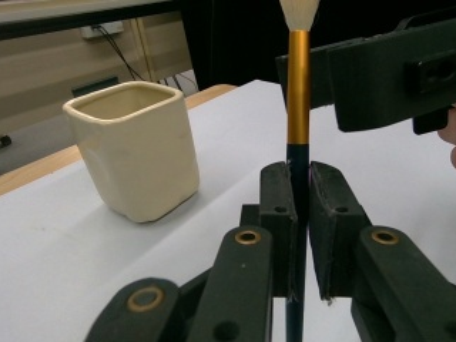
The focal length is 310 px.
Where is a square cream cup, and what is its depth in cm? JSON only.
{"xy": [136, 148], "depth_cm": 24.4}
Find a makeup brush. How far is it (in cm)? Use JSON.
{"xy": [298, 93], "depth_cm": 9.1}
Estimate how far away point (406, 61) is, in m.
0.086
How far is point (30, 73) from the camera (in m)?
1.176
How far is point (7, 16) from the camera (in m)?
1.041
